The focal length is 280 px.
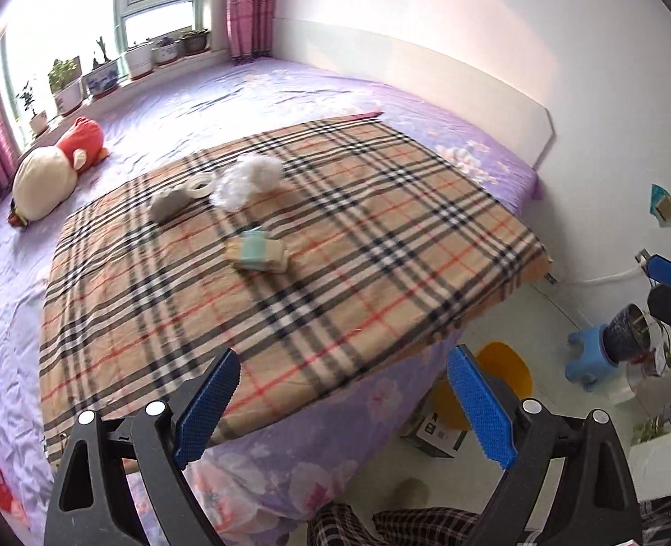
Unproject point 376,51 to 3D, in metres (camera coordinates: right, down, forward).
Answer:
(0.194, -1.110, 1.055)

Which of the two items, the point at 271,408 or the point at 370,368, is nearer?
the point at 271,408

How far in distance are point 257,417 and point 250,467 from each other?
269mm

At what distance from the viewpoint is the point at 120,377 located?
157 mm

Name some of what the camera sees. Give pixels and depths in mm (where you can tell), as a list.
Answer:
- crumpled white wad [248,179]: 261 mm
- plaid cloth [345,246]: 246 mm
- yellow bin [502,369]: 633 mm
- small box [435,427]: 679 mm
- blue stool [584,351]
- small pale ring [199,184]

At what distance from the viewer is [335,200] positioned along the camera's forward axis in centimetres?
28.7

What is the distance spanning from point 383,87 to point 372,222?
4.059 ft

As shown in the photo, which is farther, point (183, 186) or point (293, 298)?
point (183, 186)

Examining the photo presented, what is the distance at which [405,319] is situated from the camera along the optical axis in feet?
0.662

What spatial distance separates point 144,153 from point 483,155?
127.8 cm

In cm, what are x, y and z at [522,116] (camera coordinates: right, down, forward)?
(75.9, -64.3, 80.7)

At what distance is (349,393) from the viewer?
399mm

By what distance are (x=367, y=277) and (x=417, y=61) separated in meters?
1.273

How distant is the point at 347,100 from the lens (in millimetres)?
1066

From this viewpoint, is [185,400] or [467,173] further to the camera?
[467,173]

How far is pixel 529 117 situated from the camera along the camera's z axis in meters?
0.787

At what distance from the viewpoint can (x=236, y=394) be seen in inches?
6.39

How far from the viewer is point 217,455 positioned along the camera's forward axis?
328mm
